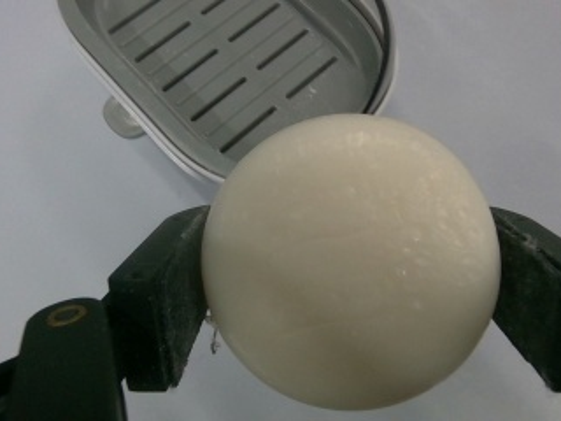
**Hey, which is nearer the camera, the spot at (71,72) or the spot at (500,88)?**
The spot at (500,88).

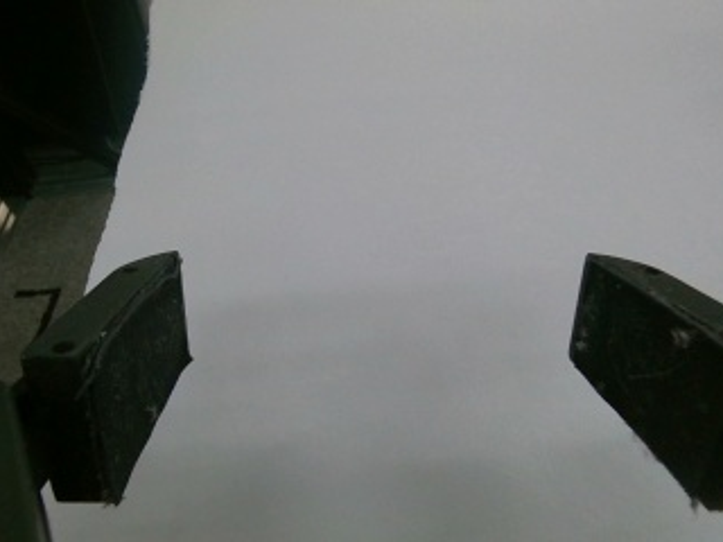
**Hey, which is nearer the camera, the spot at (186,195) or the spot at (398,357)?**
The spot at (398,357).

